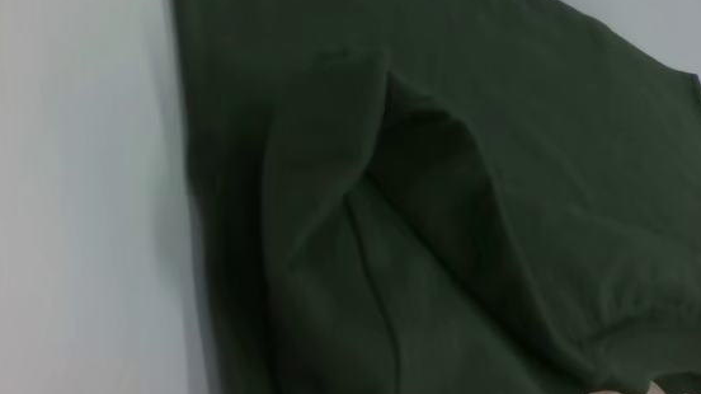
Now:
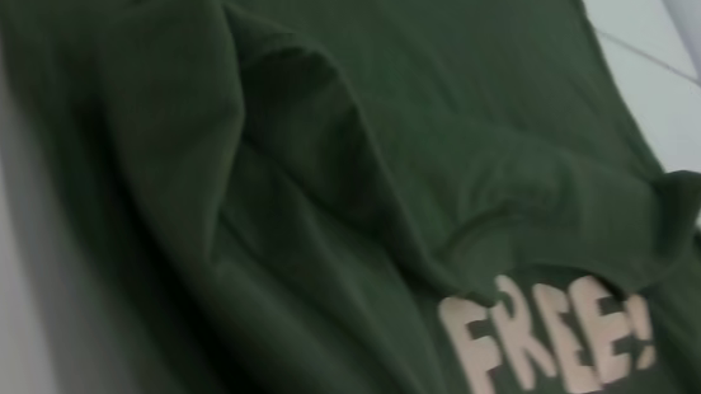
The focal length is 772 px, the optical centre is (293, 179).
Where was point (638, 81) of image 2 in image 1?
out of view
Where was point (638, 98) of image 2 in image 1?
out of view
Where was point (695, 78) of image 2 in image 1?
out of view
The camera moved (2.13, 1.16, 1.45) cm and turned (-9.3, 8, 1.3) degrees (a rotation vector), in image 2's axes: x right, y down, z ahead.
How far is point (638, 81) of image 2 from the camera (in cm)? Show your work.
Match in image 1: out of view, so can't triangulate
Depth ≈ 67.1 cm
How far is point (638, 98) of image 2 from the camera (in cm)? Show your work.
Match in image 1: out of view, so can't triangulate
Depth ≈ 64.9 cm
